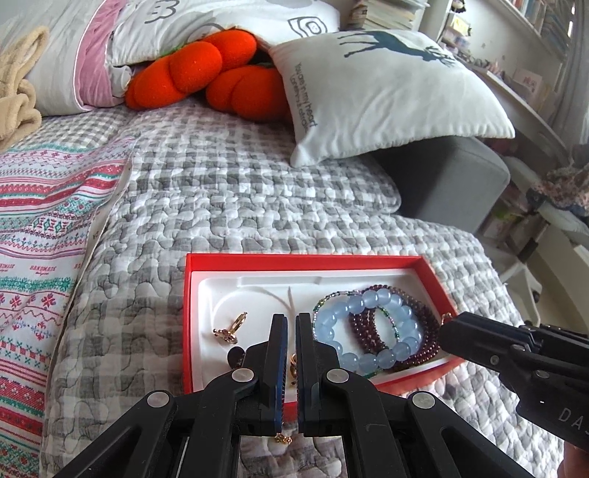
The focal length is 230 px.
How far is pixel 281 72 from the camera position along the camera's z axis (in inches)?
17.76

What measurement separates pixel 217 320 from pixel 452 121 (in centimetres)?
42.0

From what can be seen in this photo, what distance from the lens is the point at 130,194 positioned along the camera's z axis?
277 millimetres

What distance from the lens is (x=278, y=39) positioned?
21.11 inches

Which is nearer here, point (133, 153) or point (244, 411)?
point (244, 411)

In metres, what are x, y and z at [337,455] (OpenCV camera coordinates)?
(0.026, 0.132, 0.133)

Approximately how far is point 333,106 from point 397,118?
99 millimetres

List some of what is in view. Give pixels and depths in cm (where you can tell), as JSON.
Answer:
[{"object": "red jewelry box", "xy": [306, 260], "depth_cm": 17.6}, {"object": "blue bead bracelet", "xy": [368, 331]}, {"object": "white deer pillow", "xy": [387, 88], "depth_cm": 34.6}, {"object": "gold earring", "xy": [230, 329], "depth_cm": 14.8}, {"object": "orange plush", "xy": [206, 70], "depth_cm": 47.9}, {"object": "dark red bead bracelet", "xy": [419, 314]}]

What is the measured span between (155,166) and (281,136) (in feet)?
0.867

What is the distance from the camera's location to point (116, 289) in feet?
0.596

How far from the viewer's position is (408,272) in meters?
0.207

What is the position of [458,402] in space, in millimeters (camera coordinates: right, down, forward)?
(137, 131, 170)

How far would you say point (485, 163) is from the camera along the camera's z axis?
13.81 inches

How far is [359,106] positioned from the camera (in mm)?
356

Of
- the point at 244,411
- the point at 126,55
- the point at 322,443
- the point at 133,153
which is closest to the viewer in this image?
the point at 244,411

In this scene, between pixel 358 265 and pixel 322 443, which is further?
pixel 358 265

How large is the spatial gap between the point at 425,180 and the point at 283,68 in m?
0.336

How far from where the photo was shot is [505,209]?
106.3 cm
